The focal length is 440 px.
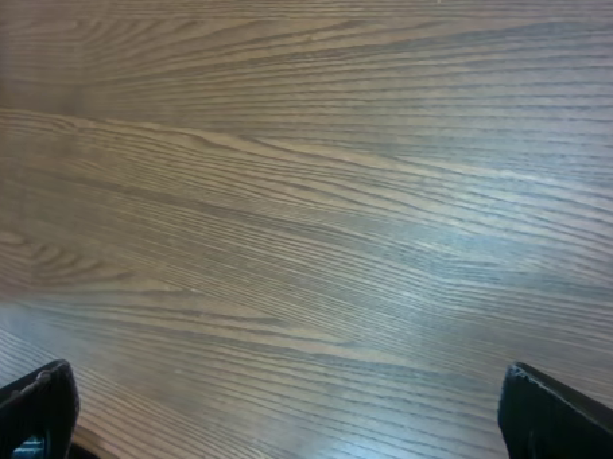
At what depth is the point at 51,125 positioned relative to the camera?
1.758 feet

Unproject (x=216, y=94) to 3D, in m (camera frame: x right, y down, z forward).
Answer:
(-0.094, -0.140, 0.449)

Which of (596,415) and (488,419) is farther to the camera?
(488,419)

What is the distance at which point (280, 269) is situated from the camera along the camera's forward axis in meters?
0.407

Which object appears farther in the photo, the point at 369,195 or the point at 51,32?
the point at 51,32

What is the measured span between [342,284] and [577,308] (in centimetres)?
17.5

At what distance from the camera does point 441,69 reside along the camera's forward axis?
370mm

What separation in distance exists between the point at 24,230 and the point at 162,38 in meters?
0.298

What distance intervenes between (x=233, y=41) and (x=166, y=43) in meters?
0.088

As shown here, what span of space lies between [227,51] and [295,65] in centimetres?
8.3

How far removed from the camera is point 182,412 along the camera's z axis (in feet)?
1.417

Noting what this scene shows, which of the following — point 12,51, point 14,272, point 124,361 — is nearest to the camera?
point 124,361

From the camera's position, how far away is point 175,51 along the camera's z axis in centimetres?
47.3

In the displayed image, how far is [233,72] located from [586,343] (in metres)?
0.387

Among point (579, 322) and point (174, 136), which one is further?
point (174, 136)

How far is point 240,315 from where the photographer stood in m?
0.417

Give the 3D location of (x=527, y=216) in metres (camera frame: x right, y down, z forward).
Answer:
(0.167, -0.010, 0.338)

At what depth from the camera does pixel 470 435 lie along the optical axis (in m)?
0.339

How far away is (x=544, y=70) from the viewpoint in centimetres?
34.2

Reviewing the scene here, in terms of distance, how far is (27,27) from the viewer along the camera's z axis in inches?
22.43

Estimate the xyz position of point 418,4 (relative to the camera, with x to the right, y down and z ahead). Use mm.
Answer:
(97, -196, 381)

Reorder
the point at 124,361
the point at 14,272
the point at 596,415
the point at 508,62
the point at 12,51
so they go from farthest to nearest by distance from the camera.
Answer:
the point at 12,51 → the point at 14,272 → the point at 124,361 → the point at 508,62 → the point at 596,415

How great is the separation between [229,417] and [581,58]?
423 millimetres
